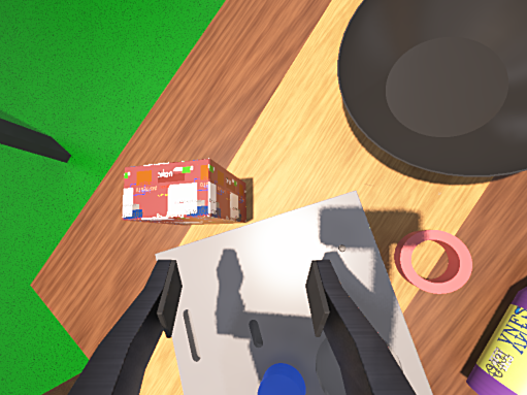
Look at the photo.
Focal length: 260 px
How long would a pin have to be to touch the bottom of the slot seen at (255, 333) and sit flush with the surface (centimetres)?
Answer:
approx. 0.7 centimeters
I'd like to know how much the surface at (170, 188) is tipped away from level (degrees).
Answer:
approx. 0 deg
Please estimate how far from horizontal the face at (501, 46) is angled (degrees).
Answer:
approx. 38 deg
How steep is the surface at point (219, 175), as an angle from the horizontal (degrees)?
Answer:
approx. 90 deg
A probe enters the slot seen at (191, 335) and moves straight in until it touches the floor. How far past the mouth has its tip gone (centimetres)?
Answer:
approx. 0.8 centimeters
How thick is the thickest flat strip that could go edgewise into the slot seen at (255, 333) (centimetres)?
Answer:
approx. 0.7 centimeters
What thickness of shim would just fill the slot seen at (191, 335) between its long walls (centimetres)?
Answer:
approx. 0.7 centimeters
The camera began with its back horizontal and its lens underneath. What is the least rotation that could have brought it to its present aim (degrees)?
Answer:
approx. 15 deg
